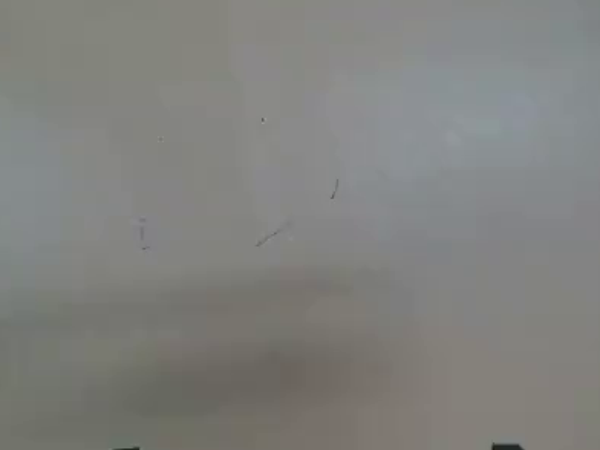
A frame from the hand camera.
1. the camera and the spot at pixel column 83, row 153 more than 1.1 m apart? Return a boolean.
false
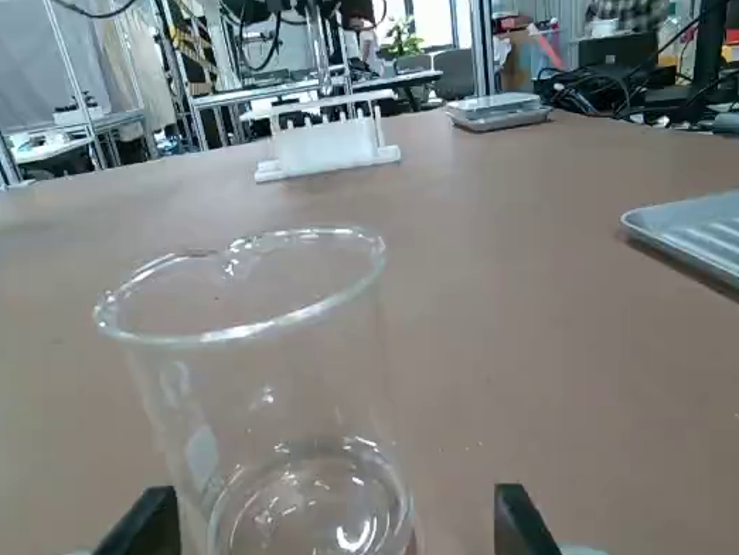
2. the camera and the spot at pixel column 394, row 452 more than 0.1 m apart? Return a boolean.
true
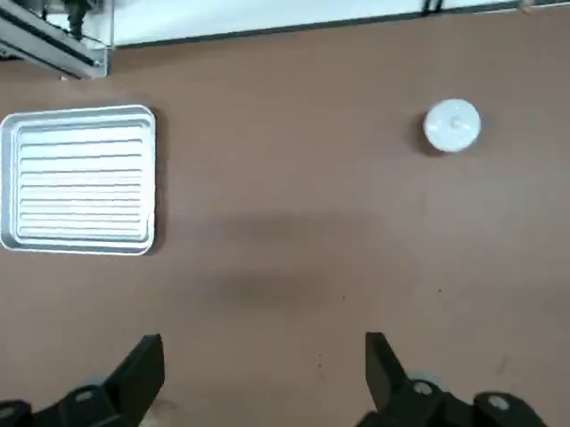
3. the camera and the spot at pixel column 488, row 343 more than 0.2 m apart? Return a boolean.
true
